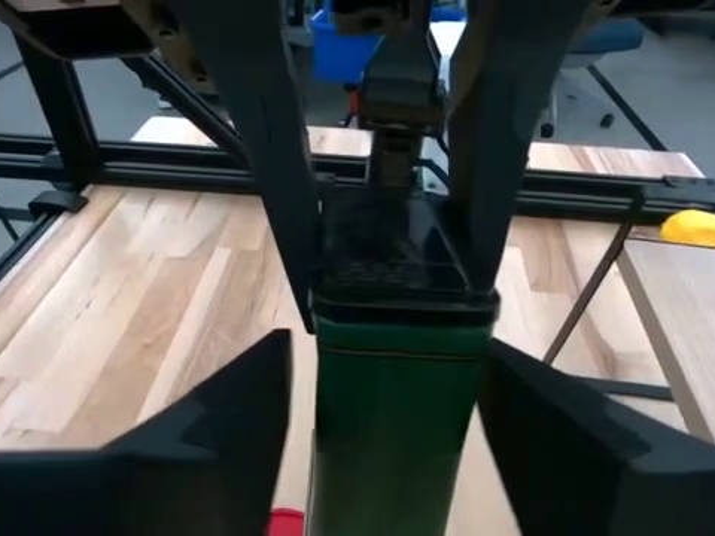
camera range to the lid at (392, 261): 8.8 centimeters.
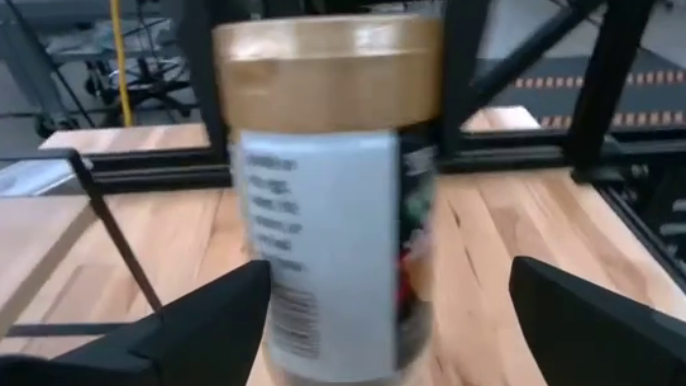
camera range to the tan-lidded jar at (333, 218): 9.5 centimeters.
